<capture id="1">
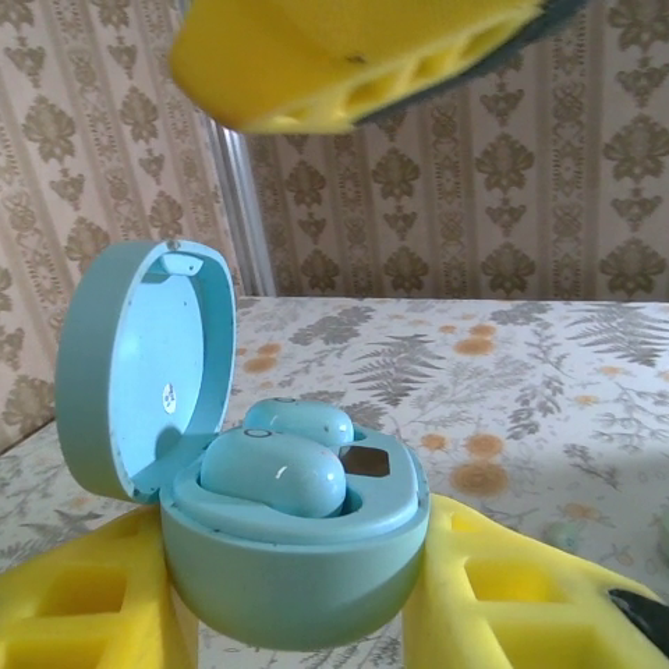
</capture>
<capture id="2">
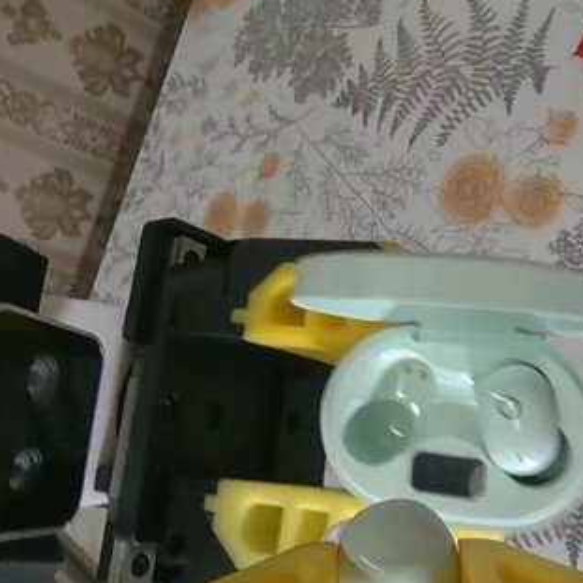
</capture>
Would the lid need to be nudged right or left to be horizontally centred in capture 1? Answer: right
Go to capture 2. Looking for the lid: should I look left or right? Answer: right
